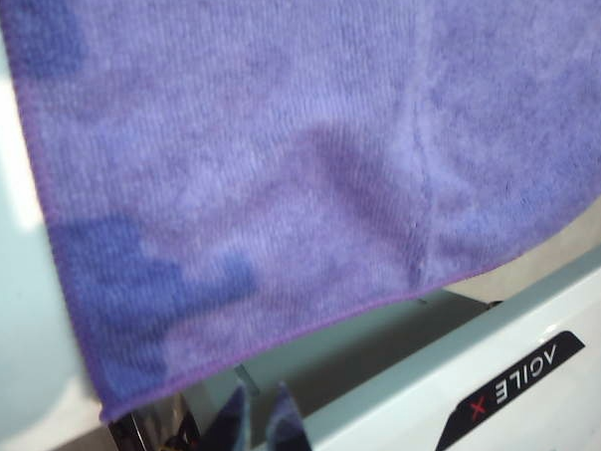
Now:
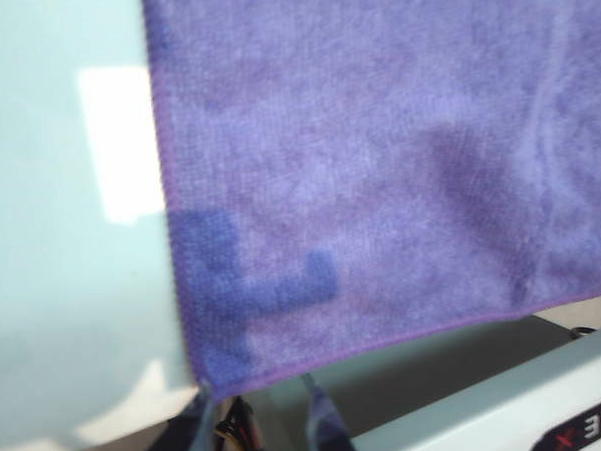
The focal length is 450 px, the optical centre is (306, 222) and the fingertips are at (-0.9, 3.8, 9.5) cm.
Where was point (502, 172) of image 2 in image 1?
[382, 165]
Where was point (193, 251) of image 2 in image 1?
[80, 266]
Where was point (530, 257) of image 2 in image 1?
[419, 240]
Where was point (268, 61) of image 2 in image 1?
[139, 70]
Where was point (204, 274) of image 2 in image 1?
[95, 289]
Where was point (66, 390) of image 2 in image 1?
out of view
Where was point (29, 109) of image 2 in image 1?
out of view
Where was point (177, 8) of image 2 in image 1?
[36, 23]
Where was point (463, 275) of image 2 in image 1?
[361, 263]
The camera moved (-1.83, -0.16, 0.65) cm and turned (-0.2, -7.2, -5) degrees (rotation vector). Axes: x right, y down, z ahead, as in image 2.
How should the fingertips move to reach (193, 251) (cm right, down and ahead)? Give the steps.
Match in image 1: (80, 266)
Lens distortion: small
Corrected for the turn = (80, 266) rotated by (0.2, 7.2, 5) degrees = (144, 246)
Shift in x = 144 - 193 = -49 px
Pixels from centre = 144 - 306 = -162 px
Depth = (focal length * move right - pixels from centre * move ahead) / shift = (450 * (-1.83) - (-162) * 0.65) / (-49) = (-823.5 - (-105.3)) / (-49) = -718.2 / (-49) = 14.7 cm
Right of the camera = (x - centre x) * depth / focal length = (193 - 306) * 14.7 / 450 = -3.7 cm
Down from the camera = (y - centre y) * depth / focal length = (251 - 222) * 14.7 / 450 = 0.9 cm
From the fingertips = (right, down, depth) - fingertips = (-3.7, 0.9, 14.7) - (-0.9, 3.8, 9.5) = (-2.8, -2.9, 5.2) cm
Between the fingers? no
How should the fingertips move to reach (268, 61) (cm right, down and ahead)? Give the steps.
Match in image 1: (139, 70)
Lens distortion: small
Corrected for the turn = (139, 70) rotated by (0.2, 7.2, 5) degrees = (214, 63)
Shift in x = 214 - 268 = -54 px
Pixels from centre = 214 - 306 = -92 px
Depth = (focal length * move right - pixels from centre * move ahead) / shift = (450 * (-1.83) - (-92) * 0.65) / (-54) = (-823.5 - (-59.8)) / (-54) = -763.7 / (-54) = 14.1 cm
Right of the camera = (x - centre x) * depth / focal length = (268 - 306) * 14.1 / 450 = -1.2 cm
Down from the camera = (y - centre y) * depth / focal length = (61 - 222) * 14.1 / 450 = -5.0 cm
From the fingertips = (right, down, depth) - fingertips = (-1.2, -5.0, 14.1) - (-0.9, 3.8, 9.5) = (-0.3, -8.8, 4.6) cm
Between the fingers? no
